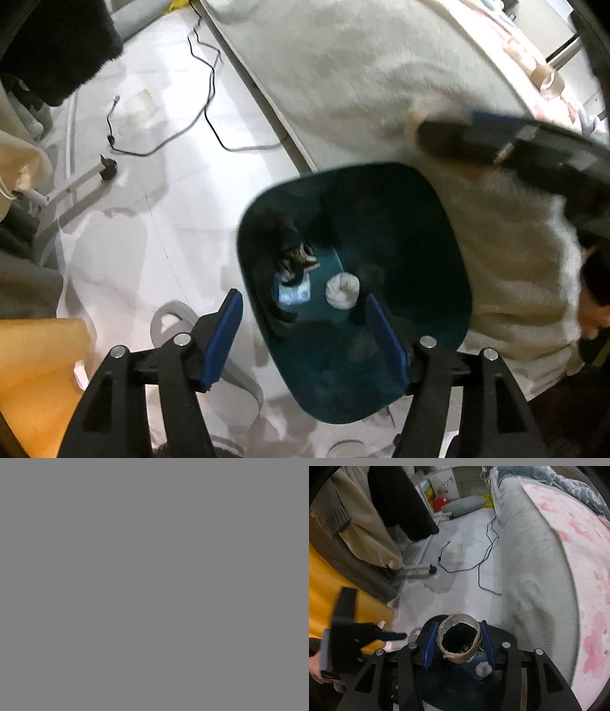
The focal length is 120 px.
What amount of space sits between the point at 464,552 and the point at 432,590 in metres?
0.319

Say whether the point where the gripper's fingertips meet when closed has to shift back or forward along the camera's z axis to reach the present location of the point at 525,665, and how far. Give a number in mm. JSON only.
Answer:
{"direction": "back", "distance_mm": 68}

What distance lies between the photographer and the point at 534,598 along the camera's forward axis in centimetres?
13.9

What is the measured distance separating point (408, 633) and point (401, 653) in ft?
1.842

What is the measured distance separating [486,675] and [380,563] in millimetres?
602

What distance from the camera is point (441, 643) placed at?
107 mm

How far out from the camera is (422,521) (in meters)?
0.339

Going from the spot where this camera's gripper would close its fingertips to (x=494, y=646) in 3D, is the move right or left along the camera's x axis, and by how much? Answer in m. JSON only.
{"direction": "right", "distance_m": 0.024}

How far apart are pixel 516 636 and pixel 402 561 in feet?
1.429

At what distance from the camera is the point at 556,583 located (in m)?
0.104

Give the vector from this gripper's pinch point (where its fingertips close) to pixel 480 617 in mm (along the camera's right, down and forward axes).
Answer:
(93, 75, 382)

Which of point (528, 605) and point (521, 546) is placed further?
point (521, 546)

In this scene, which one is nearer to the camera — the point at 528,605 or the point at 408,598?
the point at 528,605

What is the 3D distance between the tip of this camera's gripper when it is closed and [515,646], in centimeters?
7.0

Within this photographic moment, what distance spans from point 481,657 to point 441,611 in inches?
11.44

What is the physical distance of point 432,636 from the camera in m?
0.092

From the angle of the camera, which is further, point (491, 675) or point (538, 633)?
point (491, 675)

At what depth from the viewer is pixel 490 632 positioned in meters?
0.095

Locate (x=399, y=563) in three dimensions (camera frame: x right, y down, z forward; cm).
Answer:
(-22.3, -10.9, 38.2)

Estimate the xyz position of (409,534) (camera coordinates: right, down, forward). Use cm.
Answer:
(-20.5, -23.8, 39.8)

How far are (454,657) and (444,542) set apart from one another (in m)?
0.836

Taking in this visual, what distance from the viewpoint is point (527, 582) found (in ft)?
0.545

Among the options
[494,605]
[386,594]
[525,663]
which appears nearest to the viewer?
[525,663]

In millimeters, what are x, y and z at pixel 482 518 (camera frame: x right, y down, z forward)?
(208, -666, 865)

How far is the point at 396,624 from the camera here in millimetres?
586

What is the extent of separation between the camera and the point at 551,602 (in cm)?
10.6

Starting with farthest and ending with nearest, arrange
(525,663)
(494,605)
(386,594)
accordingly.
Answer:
(386,594), (494,605), (525,663)
